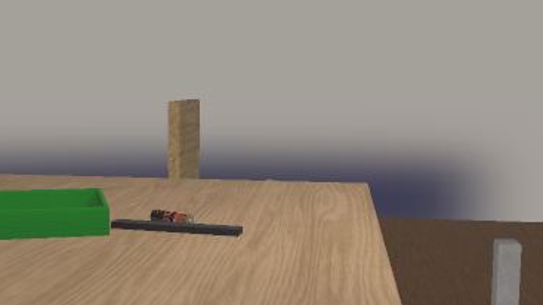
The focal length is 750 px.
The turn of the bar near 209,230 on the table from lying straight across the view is 13°.
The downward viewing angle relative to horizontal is 5°.
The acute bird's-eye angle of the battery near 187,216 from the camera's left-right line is 33°.
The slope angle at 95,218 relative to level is 90°.
